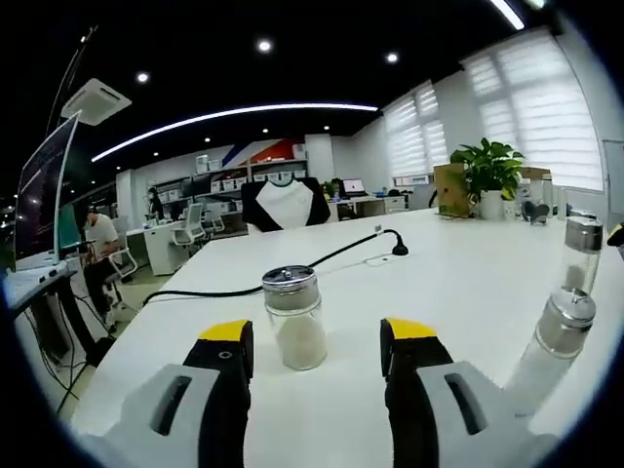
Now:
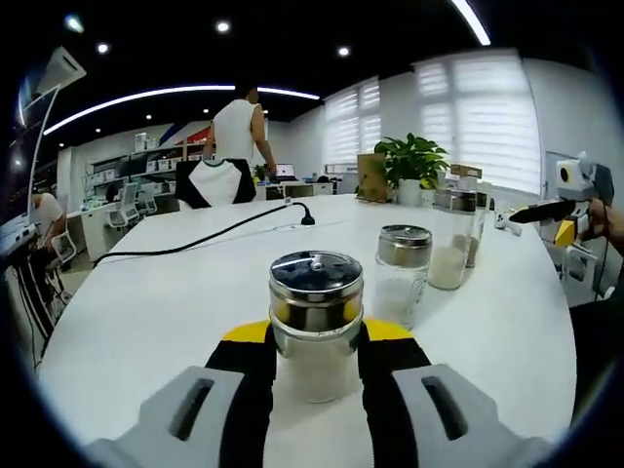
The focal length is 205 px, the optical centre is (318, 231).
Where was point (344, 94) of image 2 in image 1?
[401, 102]
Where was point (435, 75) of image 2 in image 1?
[485, 71]
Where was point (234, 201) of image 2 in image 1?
[307, 222]
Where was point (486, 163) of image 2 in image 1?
[550, 161]
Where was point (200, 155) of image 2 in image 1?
[266, 174]
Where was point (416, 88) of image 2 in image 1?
[470, 87]
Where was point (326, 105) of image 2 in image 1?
[385, 116]
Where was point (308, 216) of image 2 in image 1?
[400, 245]
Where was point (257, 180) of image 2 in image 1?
[328, 198]
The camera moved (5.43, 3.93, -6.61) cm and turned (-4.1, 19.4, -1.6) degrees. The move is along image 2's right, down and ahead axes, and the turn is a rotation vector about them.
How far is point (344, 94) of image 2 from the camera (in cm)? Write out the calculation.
Match in image 1: (401, 102)
Lens distortion: too large to triangulate
Depth ≈ 336.7 cm
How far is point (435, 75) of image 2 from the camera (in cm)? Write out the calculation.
Match in image 1: (485, 71)
Lens distortion: too large to triangulate
Depth ≈ 179.2 cm
